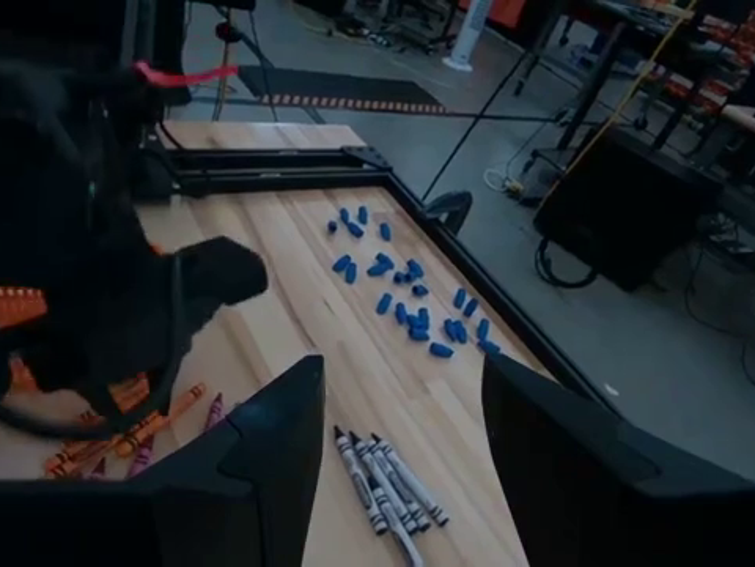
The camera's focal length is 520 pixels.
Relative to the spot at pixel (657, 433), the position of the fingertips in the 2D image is higher.
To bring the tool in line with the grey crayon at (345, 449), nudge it left.
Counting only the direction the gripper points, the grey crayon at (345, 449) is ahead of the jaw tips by 24.0 cm.
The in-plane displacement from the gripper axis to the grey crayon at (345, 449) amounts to 1.9 cm left and 20.9 cm down.
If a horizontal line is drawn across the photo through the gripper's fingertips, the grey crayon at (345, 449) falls below it.
